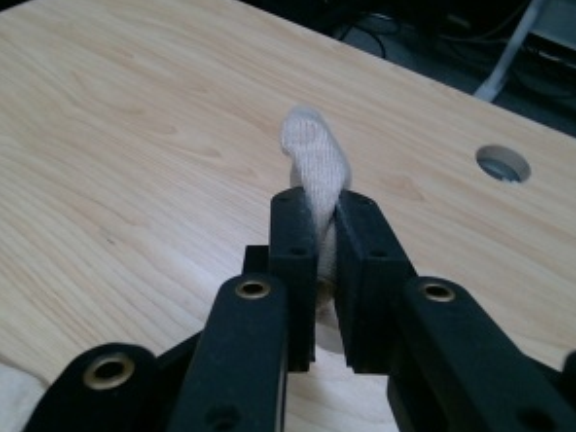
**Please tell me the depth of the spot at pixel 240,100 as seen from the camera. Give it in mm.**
409

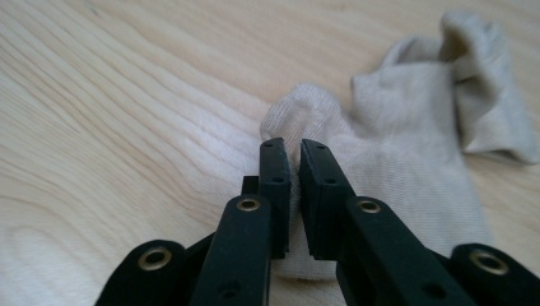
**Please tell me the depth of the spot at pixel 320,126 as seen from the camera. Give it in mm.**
123

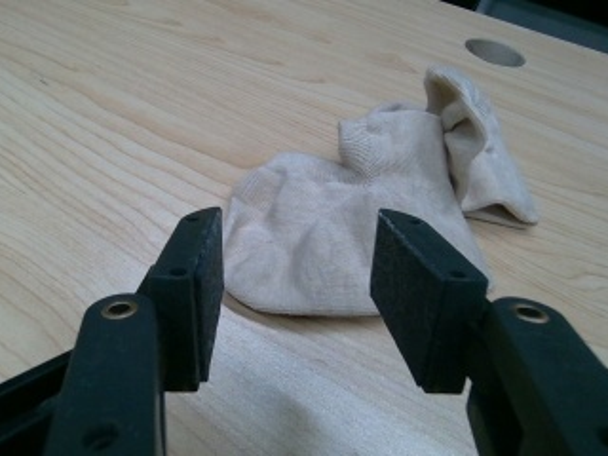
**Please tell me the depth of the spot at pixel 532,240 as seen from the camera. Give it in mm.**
205

